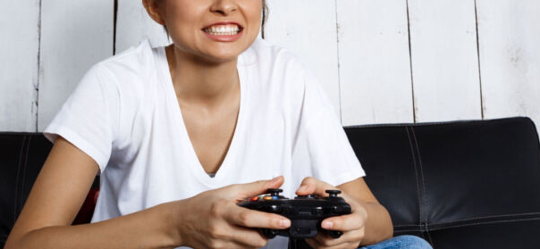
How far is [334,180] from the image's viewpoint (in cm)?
124

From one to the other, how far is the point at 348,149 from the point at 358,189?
8 cm

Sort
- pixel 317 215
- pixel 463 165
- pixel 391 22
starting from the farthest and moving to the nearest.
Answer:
pixel 391 22 → pixel 463 165 → pixel 317 215

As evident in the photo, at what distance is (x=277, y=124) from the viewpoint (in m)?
1.27

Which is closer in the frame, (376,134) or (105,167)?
(105,167)

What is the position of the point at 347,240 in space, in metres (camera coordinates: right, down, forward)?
(0.11, 0.17, 0.96)

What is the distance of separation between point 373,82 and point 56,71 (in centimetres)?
88

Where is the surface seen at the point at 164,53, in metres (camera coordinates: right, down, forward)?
(-0.21, -0.14, 1.29)

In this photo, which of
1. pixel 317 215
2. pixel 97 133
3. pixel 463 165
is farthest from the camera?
pixel 463 165

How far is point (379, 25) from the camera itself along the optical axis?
6.23ft

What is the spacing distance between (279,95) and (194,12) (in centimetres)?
24

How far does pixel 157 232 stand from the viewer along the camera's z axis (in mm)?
949

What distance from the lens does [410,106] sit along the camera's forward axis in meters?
1.88

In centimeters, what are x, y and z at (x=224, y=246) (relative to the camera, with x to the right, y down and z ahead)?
(-6, 17, 89)

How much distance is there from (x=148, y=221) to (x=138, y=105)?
290mm

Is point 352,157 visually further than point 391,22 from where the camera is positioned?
No

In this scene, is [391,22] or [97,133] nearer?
[97,133]

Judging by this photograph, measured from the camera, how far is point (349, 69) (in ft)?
6.14

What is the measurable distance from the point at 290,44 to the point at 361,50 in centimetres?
21

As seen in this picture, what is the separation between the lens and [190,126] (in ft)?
4.10

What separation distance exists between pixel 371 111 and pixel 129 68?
0.87 m

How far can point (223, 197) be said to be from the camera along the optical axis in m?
0.88

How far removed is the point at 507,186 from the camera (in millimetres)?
1491
